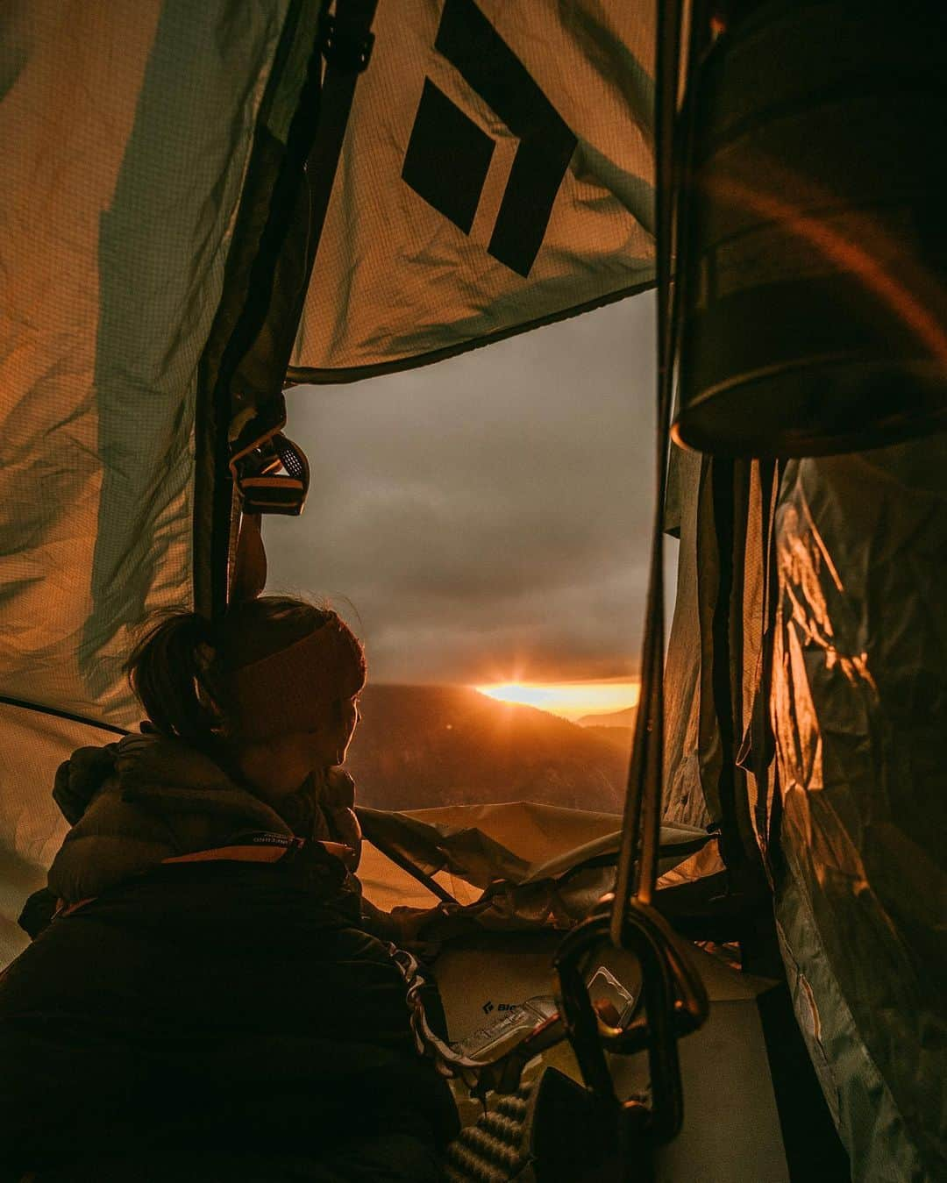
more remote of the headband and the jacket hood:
the headband
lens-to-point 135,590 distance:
130.9 centimeters
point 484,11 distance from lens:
116.6 centimeters
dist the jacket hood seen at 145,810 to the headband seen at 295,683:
23.1 centimeters
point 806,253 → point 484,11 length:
62.3 centimeters
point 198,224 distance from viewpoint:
107.4 centimeters
